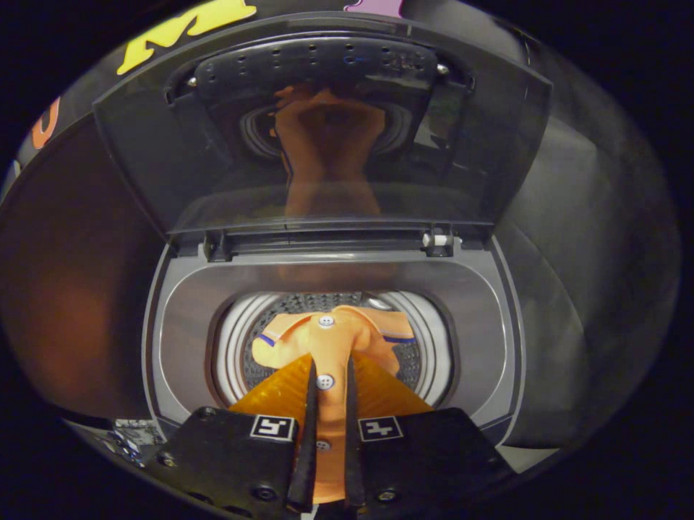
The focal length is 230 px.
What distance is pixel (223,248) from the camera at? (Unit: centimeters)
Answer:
23.8
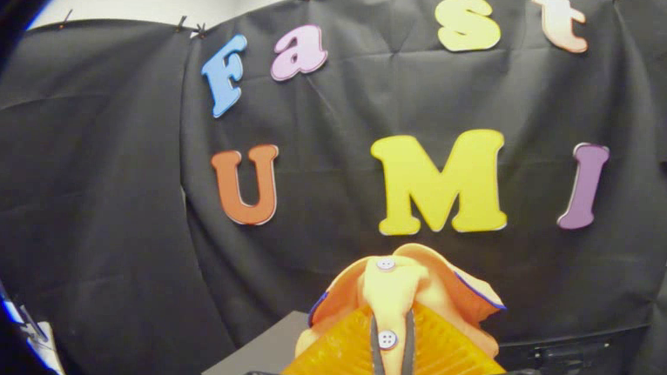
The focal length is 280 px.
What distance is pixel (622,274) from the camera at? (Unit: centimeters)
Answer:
46.4
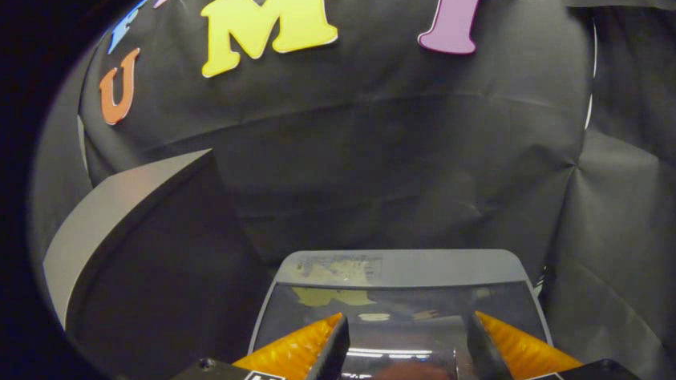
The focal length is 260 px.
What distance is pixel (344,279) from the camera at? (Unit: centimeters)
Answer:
32.9
